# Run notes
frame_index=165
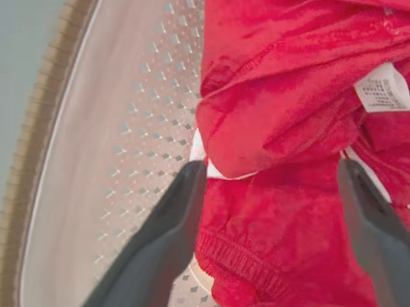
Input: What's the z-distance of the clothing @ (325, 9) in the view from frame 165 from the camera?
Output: 154 mm
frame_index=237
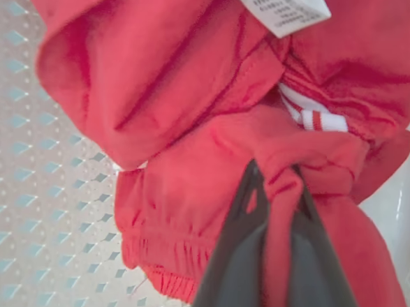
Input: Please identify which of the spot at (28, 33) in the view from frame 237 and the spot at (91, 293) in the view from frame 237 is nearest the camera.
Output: The spot at (28, 33) in the view from frame 237
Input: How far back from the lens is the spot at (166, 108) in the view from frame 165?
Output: 248 mm
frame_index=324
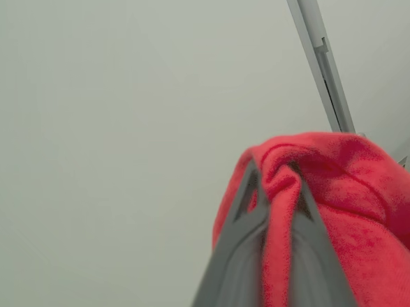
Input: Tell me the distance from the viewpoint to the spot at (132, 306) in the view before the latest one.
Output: 223 mm
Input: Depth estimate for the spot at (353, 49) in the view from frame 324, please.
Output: 750 mm
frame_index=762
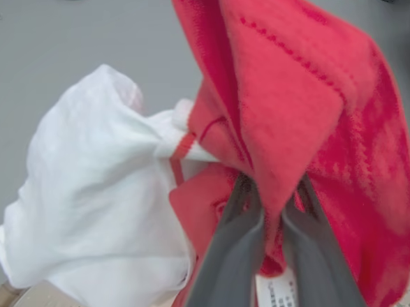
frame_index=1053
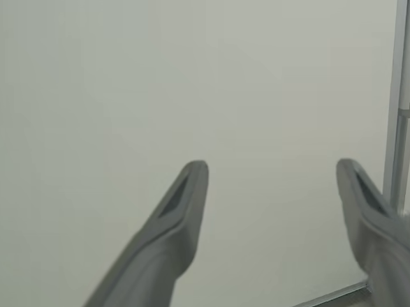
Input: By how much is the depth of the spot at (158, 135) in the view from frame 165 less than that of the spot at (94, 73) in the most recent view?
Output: 272 mm
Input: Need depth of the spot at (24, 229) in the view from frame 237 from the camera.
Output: 197 mm
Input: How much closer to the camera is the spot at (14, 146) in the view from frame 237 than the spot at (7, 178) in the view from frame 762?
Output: 197 mm
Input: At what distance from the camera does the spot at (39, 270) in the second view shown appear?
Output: 200 mm
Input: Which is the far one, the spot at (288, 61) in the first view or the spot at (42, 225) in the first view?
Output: The spot at (42, 225) in the first view
